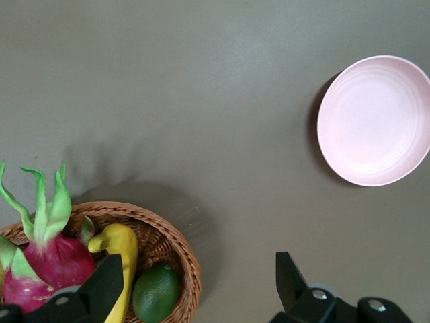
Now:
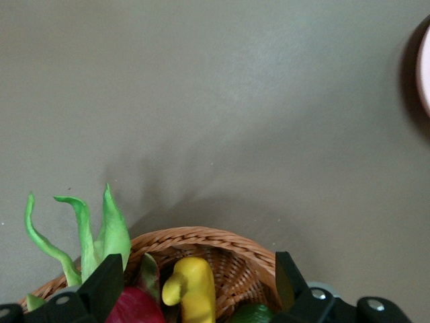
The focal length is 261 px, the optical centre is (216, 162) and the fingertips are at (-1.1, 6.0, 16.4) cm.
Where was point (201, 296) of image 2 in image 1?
[121, 252]
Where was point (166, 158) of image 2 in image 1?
[117, 146]
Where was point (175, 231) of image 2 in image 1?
[110, 203]
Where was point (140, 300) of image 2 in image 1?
[76, 248]
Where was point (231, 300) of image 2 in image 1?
[150, 260]
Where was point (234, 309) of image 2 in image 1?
[151, 266]
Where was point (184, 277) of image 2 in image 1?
[107, 236]
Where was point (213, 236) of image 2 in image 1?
[137, 212]
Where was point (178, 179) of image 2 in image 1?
[124, 164]
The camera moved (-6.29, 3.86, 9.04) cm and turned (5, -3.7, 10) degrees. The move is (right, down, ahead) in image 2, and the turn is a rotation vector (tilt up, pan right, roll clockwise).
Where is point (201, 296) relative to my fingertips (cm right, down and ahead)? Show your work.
In image 1: (121, 252)
Lens distortion: small
With the camera's turn undone = (121, 252) rotated by (-5, 3.7, -10) degrees = (156, 290)
Disparity in x = 156 − 201 = -45 px
Pixels from centre = 156 − 216 = -60 px
Depth = (focal length × move right − pixels from centre × move ahead) / disparity = (261 × (-6.29) − (-60) × 9.04) / (-45) = (-1641.69 − (-542.4)) / (-45) = -1099.29 / (-45) = 24.4 cm
Right of the camera = (x − centre x) × depth / focal length = (201 − 216) × 24.4 / 261 = -1.4 cm
Down from the camera = (y − centre y) × depth / focal length = (296 − 162) × 24.4 / 261 = 12.5 cm
From the fingertips = (right, down, depth) − fingertips = (-1.4, 12.5, 24.4) − (-1.1, 6.0, 16.4) = (-0.3, 6.5, 8.0) cm
Between the fingers? no
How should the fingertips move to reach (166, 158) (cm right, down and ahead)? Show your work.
In image 1: (117, 146)
Lens distortion: small
With the camera's turn undone = (117, 146) rotated by (-5, 3.7, -10) degrees = (136, 184)
Disparity in x = 136 − 166 = -30 px
Pixels from centre = 136 − 216 = -80 px
Depth = (focal length × move right − pixels from centre × move ahead) / disparity = (261 × (-6.29) − (-80) × 9.04) / (-30) = (-1641.69 − (-723.2)) / (-30) = -918.49 / (-30) = 30.6 cm
Right of the camera = (x − centre x) × depth / focal length = (166 − 216) × 30.6 / 261 = -5.9 cm
Down from the camera = (y − centre y) × depth / focal length = (158 − 162) × 30.6 / 261 = -0.5 cm
From the fingertips = (right, down, depth) − fingertips = (-5.9, -0.5, 30.6) − (-1.1, 6.0, 16.4) = (-4.8, -6.5, 14.2) cm
Between the fingers? no
